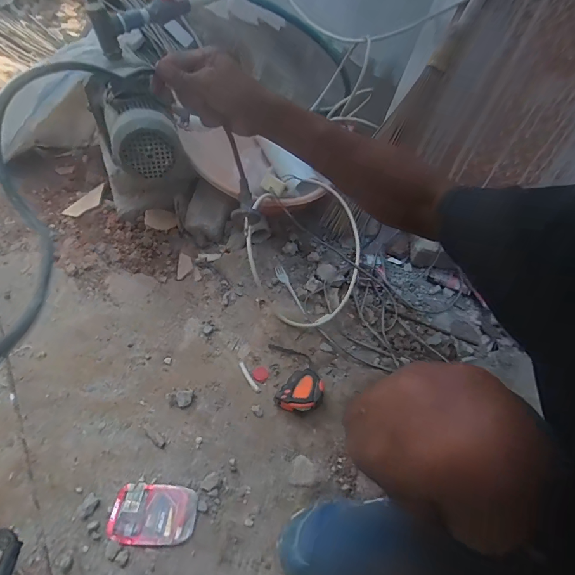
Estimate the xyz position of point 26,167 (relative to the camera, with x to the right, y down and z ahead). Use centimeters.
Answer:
(-79.1, -36.5, 111.3)

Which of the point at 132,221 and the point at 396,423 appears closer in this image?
the point at 396,423

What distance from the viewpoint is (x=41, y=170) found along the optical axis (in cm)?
109.1

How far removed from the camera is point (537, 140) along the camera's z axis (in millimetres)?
740

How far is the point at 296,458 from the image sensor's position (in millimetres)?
647

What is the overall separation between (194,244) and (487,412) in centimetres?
84.3

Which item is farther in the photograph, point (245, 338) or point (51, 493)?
point (245, 338)

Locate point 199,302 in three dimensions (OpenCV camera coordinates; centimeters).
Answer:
(-20.5, 3.4, 85.4)

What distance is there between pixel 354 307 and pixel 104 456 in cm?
58.6

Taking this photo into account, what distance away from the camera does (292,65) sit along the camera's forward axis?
4.719 feet

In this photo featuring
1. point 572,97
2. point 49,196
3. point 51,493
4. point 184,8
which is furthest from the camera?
point 49,196

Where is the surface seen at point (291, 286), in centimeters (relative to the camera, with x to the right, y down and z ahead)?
(1.1, -0.1, 91.2)

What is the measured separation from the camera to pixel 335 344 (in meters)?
0.80

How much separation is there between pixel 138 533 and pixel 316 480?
289 millimetres

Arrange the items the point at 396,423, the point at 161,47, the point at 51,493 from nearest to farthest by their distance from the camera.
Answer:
the point at 396,423 < the point at 51,493 < the point at 161,47

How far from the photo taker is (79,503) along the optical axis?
0.57m

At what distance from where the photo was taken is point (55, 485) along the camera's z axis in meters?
0.59

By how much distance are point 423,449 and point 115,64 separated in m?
1.00

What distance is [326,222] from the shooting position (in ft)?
3.35

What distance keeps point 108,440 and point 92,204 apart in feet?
2.06

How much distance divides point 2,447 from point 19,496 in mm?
90

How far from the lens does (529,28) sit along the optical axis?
0.71 metres

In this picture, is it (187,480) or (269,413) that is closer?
(187,480)
